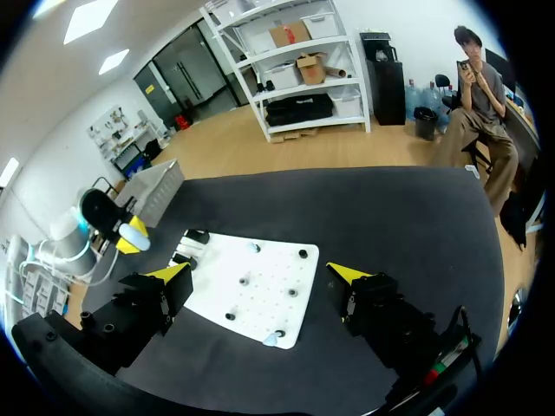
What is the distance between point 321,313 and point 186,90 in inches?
180.58

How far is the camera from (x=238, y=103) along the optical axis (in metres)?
3.542

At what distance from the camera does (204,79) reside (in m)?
3.125

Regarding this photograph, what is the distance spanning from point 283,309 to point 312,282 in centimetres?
5.7

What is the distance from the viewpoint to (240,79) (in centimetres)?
151.3

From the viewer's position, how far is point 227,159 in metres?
2.169

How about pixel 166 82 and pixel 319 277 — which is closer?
pixel 319 277

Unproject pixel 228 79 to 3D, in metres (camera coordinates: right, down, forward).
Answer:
(-0.757, -2.527, 3.101)

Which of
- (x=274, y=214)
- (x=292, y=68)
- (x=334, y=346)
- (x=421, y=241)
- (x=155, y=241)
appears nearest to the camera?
(x=334, y=346)

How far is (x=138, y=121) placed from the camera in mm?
3442

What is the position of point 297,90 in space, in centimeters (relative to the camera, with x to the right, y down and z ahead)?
(29.1, -103.5, 145.5)

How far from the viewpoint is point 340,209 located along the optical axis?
302 mm

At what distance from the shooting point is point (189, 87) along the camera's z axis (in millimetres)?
3313

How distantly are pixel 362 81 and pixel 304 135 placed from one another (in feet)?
2.944

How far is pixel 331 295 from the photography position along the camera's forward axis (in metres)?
0.093

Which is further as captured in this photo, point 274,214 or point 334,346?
point 274,214

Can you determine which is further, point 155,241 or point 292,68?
point 292,68

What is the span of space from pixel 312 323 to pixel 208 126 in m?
3.854

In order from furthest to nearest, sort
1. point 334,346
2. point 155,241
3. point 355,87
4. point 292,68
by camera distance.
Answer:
point 355,87 > point 292,68 > point 155,241 > point 334,346

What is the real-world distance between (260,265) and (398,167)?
333mm

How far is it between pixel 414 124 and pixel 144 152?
4.767 meters

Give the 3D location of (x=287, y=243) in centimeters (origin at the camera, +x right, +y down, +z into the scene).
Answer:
(3.6, 6.6, 29.2)

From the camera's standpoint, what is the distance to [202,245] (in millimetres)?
357
